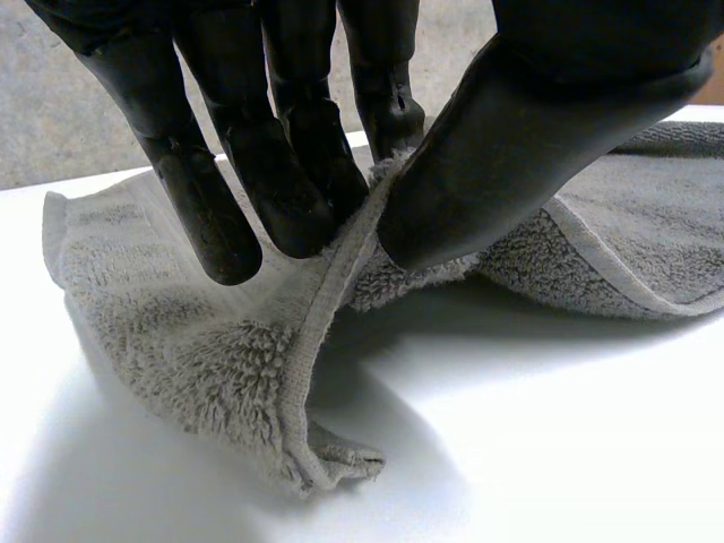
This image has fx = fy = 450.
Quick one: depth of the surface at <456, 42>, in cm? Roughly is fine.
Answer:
80
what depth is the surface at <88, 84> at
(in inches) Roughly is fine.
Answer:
21
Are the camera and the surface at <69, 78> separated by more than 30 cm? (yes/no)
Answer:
yes
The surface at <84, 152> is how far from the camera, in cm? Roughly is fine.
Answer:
56
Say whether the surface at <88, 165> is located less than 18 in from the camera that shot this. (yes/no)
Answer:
no
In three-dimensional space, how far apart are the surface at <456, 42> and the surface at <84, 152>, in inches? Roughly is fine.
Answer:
25
